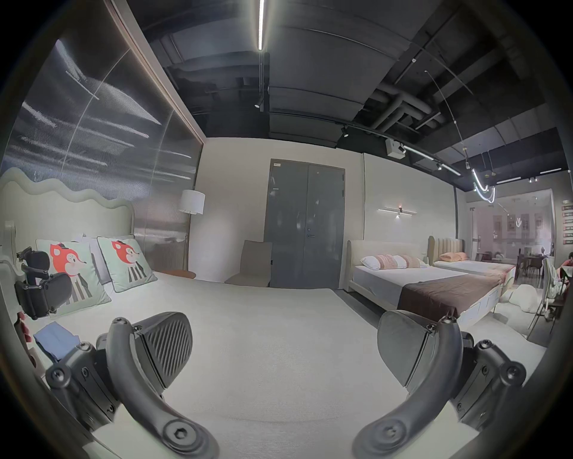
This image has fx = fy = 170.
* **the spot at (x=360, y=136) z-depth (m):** 3.18
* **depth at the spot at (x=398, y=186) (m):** 3.20
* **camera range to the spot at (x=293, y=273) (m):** 2.94
